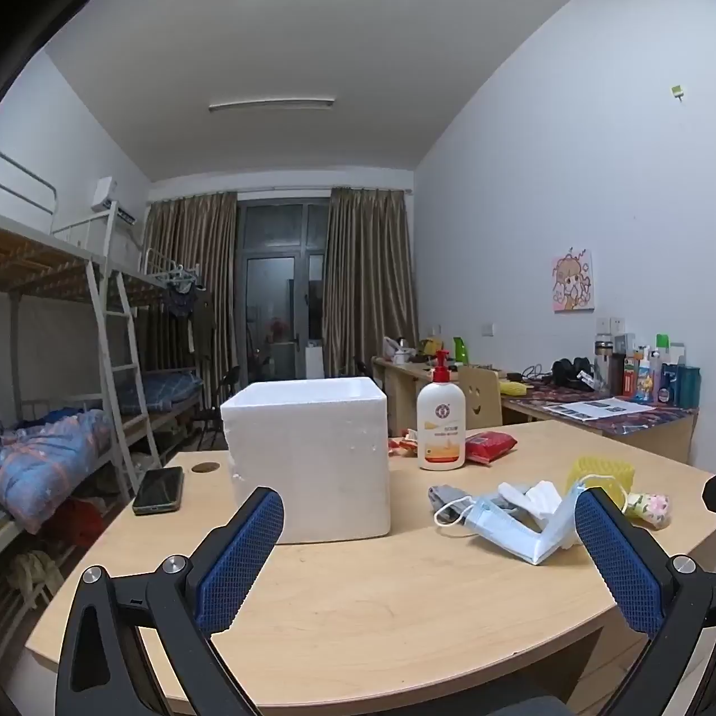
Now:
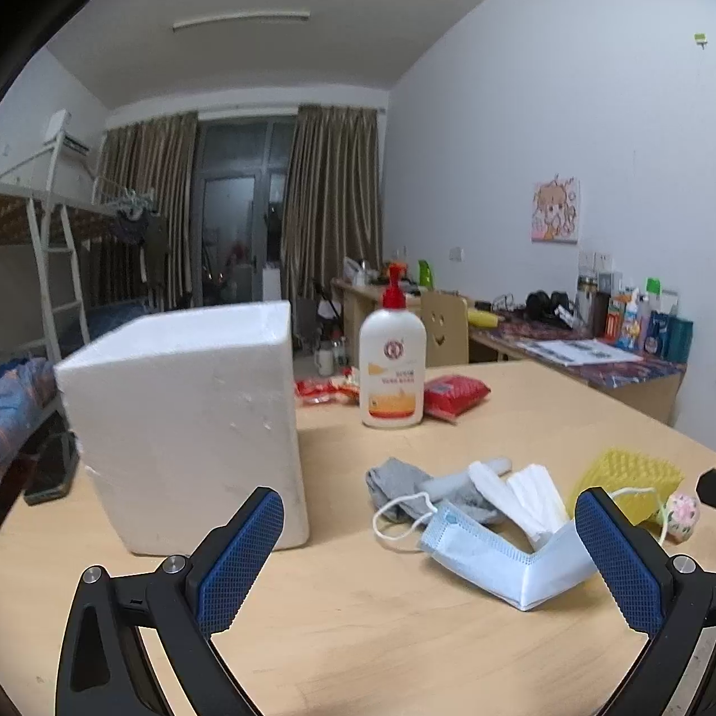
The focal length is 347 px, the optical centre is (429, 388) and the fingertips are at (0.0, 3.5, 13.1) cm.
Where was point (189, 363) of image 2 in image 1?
[325, 409]
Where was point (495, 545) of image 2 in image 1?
[515, 526]
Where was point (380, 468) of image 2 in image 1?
[438, 487]
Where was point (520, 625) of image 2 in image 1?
[533, 573]
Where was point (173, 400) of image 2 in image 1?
[313, 433]
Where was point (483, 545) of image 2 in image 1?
[507, 525]
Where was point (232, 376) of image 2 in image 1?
[356, 419]
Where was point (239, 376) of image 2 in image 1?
[360, 418]
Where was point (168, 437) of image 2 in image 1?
[307, 456]
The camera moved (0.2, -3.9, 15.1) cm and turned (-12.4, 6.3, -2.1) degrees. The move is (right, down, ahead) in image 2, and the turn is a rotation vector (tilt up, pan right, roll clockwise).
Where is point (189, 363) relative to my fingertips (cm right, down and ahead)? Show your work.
Same point in image 1: (325, 409)
Lens distortion: too large to triangulate
Depth by eye ~ 16.0 cm
Right of the camera ~ -13.4 cm
Down from the camera ~ -1.4 cm
Offset = (right, down, depth) - fingertips = (-13.4, -1.4, 16.0) - (0.0, 3.5, 13.1) = (-13.4, -4.9, 2.9) cm
If I closed now, would that point be between the fingertips? no
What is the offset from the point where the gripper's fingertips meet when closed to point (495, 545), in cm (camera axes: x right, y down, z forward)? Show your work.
Same point in image 1: (515, 526)
Lens distortion: significant, but it mostly cancels in the depth
With the camera's turn undone = (515, 526) rotated by (12.4, -6.3, 2.1) degrees = (468, 445)
Shift in y = 445 - 545 = -100 px
Pixels from centre = 445 - 388 = 57 px
Depth = (focal length * move down - pixels from centre * move ahead) / shift = (347 * (-3.9) - 57 * 15.1) / (-100) = (-1353.3 - 860.7) / (-100) = -2214 / (-100) = 22.1 cm
Right of the camera ~ 4.6 cm
Down from the camera ~ 11.0 cm
Offset = (right, down, depth) - fingertips = (4.6, 11.0, 22.1) - (0.0, 3.5, 13.1) = (4.6, 7.5, 9.0) cm
If I closed now, would that point be between the fingertips? no
